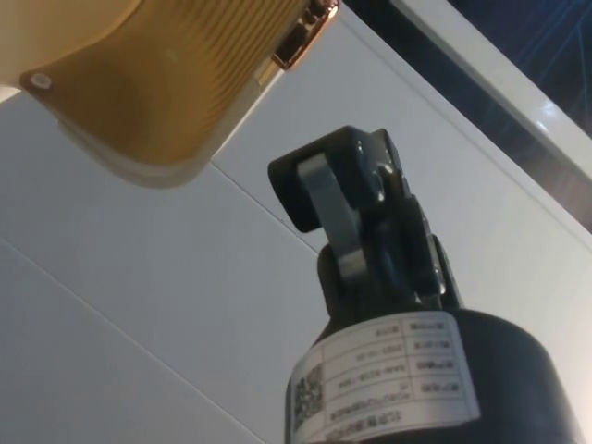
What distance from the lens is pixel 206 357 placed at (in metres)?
1.312

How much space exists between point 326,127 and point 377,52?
188mm

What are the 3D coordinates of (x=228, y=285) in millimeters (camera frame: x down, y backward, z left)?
(122, -1281, 159)

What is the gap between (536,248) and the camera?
50.84 inches

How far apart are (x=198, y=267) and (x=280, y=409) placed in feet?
1.306

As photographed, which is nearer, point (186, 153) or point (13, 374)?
point (186, 153)

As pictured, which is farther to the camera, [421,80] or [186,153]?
[421,80]

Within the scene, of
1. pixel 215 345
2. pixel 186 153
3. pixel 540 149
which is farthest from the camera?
pixel 540 149

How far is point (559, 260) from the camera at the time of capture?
1.300m

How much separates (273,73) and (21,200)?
1084 mm

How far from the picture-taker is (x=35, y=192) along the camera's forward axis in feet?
3.966

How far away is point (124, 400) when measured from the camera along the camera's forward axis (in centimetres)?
131.8

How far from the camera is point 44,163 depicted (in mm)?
1197

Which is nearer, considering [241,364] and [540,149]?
[241,364]

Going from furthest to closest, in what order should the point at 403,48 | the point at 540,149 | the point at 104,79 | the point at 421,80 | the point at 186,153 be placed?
1. the point at 540,149
2. the point at 403,48
3. the point at 421,80
4. the point at 104,79
5. the point at 186,153

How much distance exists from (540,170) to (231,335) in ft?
4.176

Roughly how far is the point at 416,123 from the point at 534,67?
0.937 meters

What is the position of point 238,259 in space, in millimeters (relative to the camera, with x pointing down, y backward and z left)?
(62, -1270, 135)

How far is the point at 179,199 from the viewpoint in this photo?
1.233 m

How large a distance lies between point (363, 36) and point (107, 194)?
2.096 feet

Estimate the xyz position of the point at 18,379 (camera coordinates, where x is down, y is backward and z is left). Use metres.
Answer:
(0.336, -1.289, 0.633)

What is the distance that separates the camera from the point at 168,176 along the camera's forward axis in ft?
1.140

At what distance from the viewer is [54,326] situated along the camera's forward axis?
1.270m
